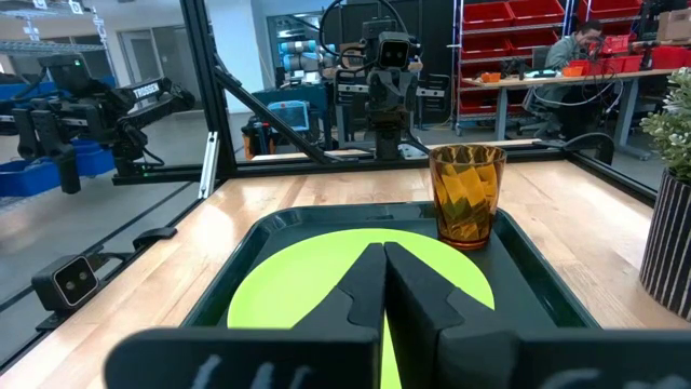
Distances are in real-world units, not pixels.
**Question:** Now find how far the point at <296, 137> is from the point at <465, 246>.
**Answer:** 435 millimetres

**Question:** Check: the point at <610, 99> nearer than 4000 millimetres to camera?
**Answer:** yes

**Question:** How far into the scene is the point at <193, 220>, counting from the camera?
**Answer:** 564 millimetres

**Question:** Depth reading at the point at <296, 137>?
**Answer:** 726 millimetres

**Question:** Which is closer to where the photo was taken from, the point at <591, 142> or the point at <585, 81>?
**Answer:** the point at <591, 142>

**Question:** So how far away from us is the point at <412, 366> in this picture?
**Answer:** 72 millimetres

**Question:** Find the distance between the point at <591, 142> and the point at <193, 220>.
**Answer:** 746 millimetres

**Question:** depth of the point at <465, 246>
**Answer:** 416 millimetres

